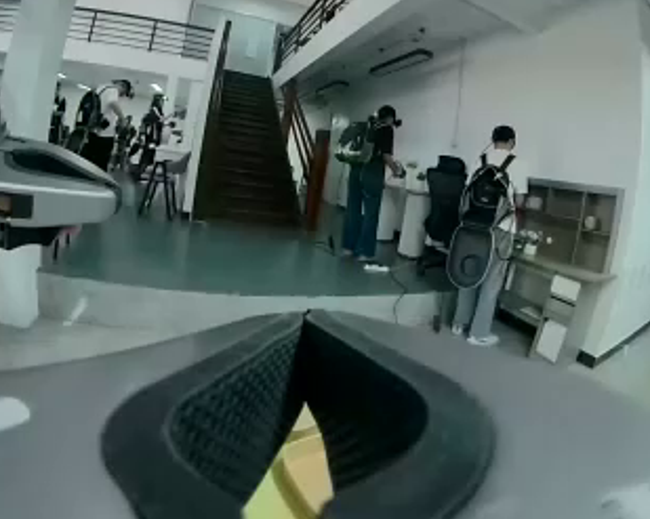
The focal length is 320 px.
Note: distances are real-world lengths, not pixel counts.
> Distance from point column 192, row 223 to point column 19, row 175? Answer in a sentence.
My estimate is 10.8 ft.
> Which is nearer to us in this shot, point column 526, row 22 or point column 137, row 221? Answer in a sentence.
The nearer one is point column 526, row 22.
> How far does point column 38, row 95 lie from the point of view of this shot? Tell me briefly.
About 3.5 ft from the camera.
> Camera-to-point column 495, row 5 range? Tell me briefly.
Somewhere near 6.1 ft.
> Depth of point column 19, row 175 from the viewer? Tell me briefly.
Maybe 0.5 ft.
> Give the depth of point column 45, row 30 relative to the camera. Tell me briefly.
3.0 ft.
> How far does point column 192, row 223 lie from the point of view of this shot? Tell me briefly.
About 10.5 ft from the camera.
